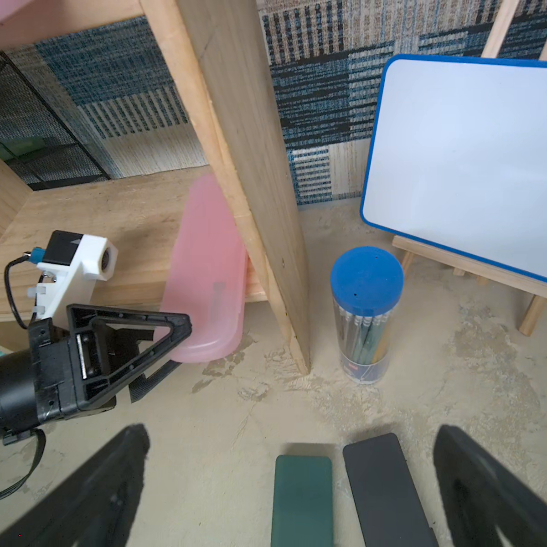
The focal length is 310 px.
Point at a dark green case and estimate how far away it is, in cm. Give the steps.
Pixel: (302, 525)
Edges: (273, 501), (332, 501)
Span in pixels = 332 - 273 = 59 px
Physical span ≈ 6.9 cm
Distance = focal length * physical span / span in pixels = 310 * 6.9 / 59 = 36.3 cm
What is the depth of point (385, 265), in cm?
29.4
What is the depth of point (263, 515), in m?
0.37
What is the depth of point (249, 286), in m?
0.29
